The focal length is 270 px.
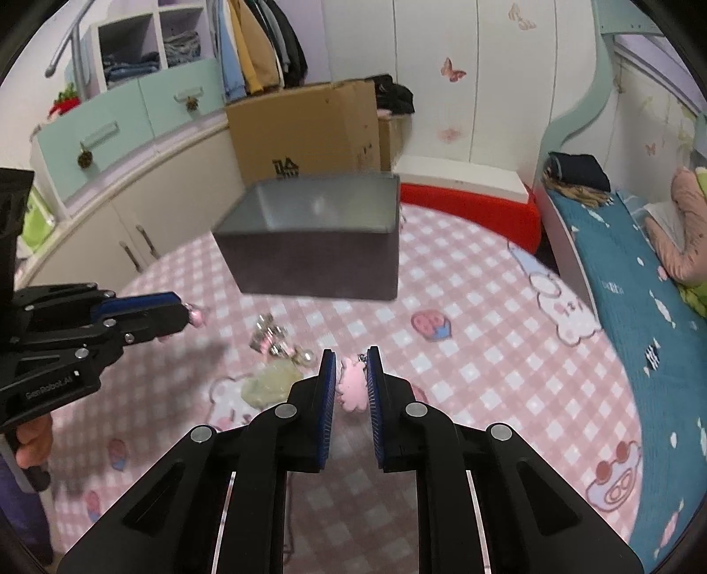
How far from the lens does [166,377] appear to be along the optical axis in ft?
0.597

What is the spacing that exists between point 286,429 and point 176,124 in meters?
1.037

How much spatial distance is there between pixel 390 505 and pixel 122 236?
32.31 inches

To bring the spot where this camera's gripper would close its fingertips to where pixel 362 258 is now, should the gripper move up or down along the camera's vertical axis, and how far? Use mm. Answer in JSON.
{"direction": "up", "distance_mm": 61}

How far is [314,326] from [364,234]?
8.0 centimetres

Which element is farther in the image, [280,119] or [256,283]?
[280,119]

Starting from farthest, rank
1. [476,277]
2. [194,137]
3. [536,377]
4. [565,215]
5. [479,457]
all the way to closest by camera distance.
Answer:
[565,215]
[194,137]
[476,277]
[536,377]
[479,457]

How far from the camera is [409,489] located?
0.396ft

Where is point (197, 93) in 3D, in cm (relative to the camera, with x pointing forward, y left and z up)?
(68.1, 55.2, 73.3)

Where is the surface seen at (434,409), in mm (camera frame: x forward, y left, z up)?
(77, -27, -36)

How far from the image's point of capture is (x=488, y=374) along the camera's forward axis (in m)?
0.163

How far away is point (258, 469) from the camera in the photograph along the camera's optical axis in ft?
0.179

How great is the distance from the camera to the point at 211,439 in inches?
2.47

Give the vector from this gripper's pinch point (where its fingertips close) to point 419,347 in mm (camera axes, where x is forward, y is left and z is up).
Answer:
(56, -49, -1)

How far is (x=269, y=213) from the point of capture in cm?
27.9

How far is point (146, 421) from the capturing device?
15.4 centimetres

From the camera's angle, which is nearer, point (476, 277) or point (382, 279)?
point (382, 279)

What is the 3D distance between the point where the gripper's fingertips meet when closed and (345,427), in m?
0.050

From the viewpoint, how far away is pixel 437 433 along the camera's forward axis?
0.220 feet

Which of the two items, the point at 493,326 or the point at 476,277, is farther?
the point at 476,277

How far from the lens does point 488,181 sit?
1054mm

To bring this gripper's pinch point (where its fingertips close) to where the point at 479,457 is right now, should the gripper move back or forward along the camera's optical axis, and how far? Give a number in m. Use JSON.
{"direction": "back", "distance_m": 0.068}

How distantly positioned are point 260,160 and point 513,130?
120.4 centimetres

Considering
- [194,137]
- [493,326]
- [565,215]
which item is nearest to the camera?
[493,326]

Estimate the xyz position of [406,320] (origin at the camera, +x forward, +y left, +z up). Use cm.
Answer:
(20.2, -4.4, -2.0)

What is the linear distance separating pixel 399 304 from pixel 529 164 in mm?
1449

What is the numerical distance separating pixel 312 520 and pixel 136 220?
2.674 feet
